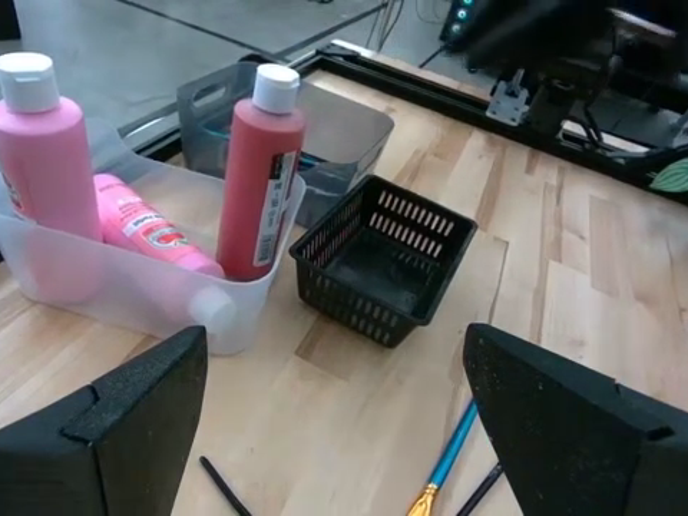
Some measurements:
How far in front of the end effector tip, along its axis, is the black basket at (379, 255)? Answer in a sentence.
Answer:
The black basket is 313 mm ahead.
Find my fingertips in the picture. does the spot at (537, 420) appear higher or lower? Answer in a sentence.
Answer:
The spot at (537, 420) is lower in the picture.
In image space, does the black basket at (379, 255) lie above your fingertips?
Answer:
Yes.
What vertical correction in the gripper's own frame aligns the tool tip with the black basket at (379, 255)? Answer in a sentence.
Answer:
The gripper should go 86 mm down.
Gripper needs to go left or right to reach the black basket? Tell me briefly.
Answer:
Going by the photo, right.
